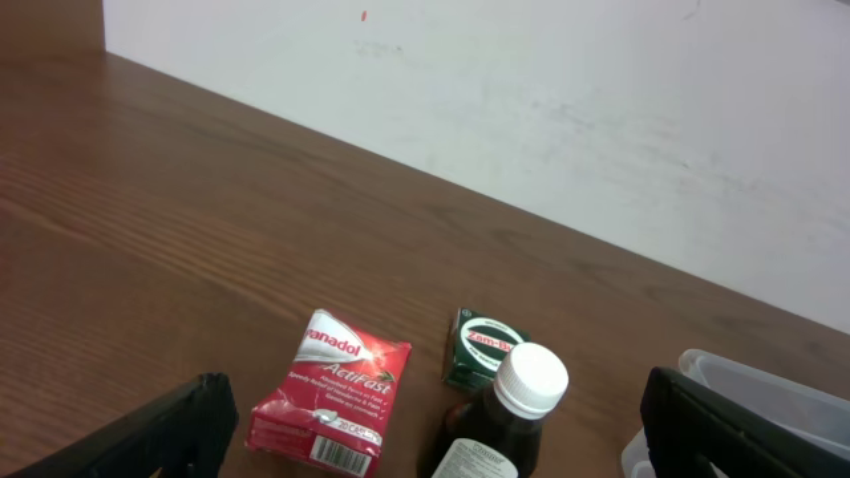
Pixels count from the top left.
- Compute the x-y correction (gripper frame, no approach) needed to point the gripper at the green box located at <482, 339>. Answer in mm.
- It's 42 mm to the right and 143 mm down.
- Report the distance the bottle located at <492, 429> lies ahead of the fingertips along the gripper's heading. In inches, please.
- About 2.9 in.
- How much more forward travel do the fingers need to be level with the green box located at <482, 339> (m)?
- 0.195 m forward.
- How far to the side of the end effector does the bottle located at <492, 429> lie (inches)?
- Estimate: 1.2 in to the right.
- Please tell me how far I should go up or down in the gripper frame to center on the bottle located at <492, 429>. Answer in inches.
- The up/down offset of the bottle located at <492, 429> from the tool axis, in the gripper frame, is 3.9 in down.
